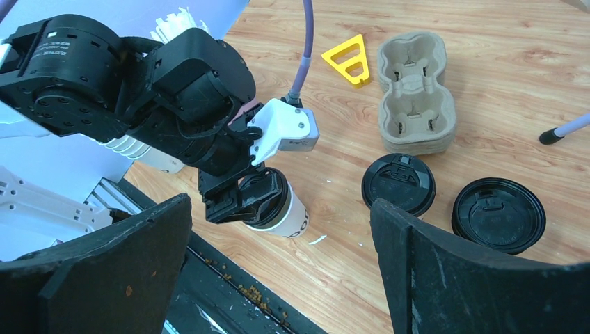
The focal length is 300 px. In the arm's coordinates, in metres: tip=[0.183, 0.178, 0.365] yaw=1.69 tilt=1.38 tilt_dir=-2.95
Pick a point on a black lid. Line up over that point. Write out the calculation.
Black lid: pixel (498, 211)
Where the gripper would land: (379, 282)
Offset right in the image ~ 0.161 m
Offset up in the image ~ 0.065 m
Image right, in the arm's axes = (cos(yaw), sin(yaw)) = (cos(1.69), sin(1.69)) = (-0.119, 0.993)
Image up, in the arm's axes = (-sin(yaw), cos(yaw)) = (-0.993, -0.119)
Move = offset right * image right + offset up * image up = 0.161 * (-0.119, 0.993) + 0.065 * (-0.993, -0.119) = (-0.084, 0.152) m
Target = tip + move = (0.183, 0.178) + (-0.084, 0.152) = (0.099, 0.330) m
Distance to move = sqrt((-0.084)**2 + 0.152**2) = 0.174 m
Lined up before the move (within 0.02 m)? 0.174 >= 0.02, so no
